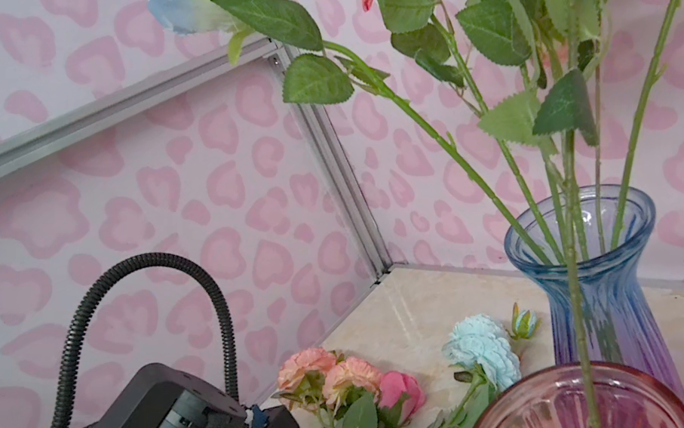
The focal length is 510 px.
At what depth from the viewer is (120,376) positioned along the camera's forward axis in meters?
0.711

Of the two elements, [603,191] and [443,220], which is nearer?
[603,191]

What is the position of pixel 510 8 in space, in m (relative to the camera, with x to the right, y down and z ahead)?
(0.109, -0.123, 0.319)

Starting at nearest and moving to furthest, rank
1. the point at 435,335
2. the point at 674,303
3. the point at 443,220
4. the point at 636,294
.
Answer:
1. the point at 636,294
2. the point at 674,303
3. the point at 435,335
4. the point at 443,220

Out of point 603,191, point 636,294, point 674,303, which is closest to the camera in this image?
point 636,294

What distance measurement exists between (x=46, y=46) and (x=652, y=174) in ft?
2.315

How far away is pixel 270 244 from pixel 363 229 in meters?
0.171

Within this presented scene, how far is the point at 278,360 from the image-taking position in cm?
84.2

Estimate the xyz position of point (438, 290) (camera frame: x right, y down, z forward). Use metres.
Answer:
(0.151, 0.111, 0.758)

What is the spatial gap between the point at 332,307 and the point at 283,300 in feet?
0.324

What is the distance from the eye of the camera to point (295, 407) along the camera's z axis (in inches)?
26.42

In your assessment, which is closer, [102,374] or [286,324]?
[102,374]

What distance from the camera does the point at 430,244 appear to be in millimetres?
844

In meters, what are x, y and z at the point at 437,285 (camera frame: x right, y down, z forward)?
(0.152, 0.106, 0.769)

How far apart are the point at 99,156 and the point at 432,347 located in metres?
0.471

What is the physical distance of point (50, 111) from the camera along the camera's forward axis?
67.9 centimetres

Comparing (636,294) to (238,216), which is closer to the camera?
(636,294)

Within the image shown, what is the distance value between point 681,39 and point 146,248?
0.674 metres

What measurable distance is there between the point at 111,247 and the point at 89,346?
117 mm

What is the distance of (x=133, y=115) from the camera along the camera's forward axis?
2.264ft

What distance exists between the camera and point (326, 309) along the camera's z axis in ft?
2.958

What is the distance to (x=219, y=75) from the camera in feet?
2.495

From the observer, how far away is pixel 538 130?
7.92 inches
